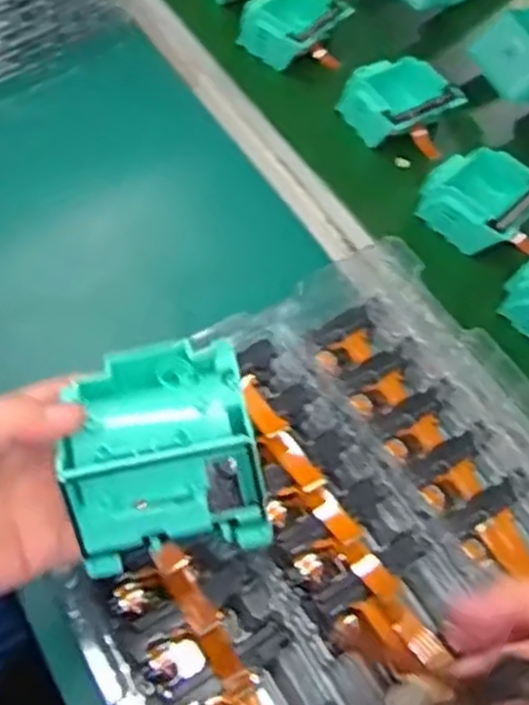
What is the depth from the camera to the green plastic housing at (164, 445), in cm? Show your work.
Edges: (136, 348), (175, 540)
Real size across the view ≈ 7.6 cm
Size in the image = √((175 - 136)² + (540 - 348)²) = 196 px
Focal length ≈ 780 px
Depth = focal length × real size / size in the image = 780 × 7.6 / 196 = 30.2 cm
